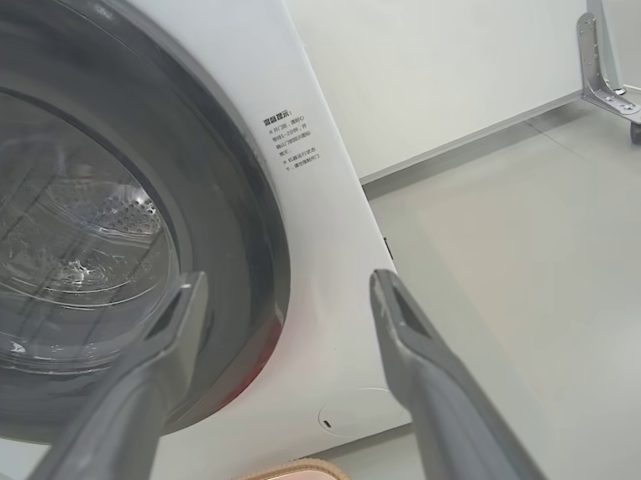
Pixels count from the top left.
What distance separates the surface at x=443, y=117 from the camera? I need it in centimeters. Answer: Estimated at 93.9 centimeters.
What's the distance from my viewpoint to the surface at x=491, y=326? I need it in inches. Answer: It's about 25.8 inches away.
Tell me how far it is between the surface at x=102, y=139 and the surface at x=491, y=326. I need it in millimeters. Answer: About 596 millimeters.
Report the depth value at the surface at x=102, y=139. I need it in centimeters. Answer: Somewhere near 29.2 centimeters.
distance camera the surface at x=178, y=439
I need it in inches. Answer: 20.2 inches.
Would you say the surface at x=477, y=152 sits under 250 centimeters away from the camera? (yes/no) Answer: yes
